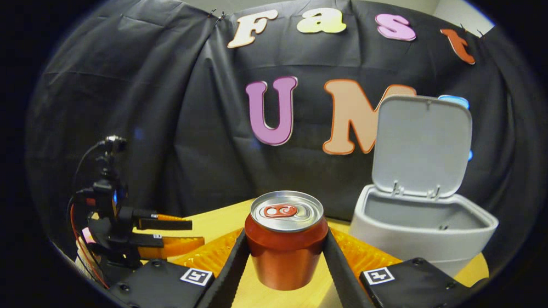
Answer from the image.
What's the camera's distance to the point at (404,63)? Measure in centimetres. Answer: about 43.9 cm
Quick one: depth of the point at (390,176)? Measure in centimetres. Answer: about 27.9 cm
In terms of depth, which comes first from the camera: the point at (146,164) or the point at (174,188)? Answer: the point at (146,164)
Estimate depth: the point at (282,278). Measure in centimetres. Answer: about 10.6 cm
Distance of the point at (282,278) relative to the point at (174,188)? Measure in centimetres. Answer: about 87.8 cm
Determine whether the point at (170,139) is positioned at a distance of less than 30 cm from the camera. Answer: nope
